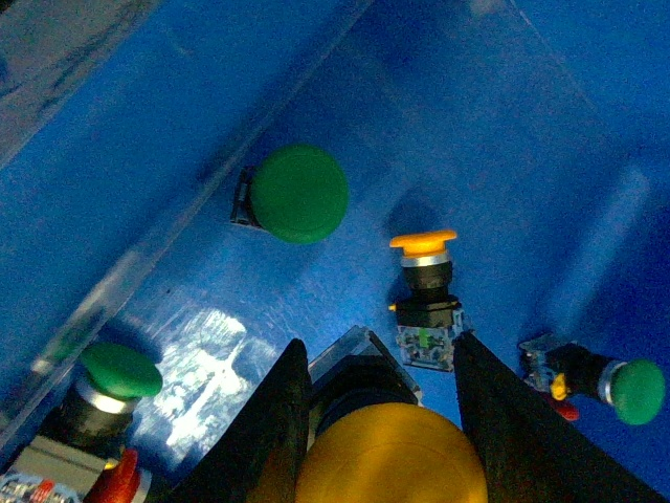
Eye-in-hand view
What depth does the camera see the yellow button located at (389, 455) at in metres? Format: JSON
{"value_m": 0.076}
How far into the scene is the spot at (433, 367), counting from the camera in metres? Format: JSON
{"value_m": 0.227}
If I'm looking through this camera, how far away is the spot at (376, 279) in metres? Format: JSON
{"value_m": 0.250}
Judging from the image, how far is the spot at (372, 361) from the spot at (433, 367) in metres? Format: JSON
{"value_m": 0.121}
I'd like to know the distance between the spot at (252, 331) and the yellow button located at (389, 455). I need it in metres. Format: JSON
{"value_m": 0.150}
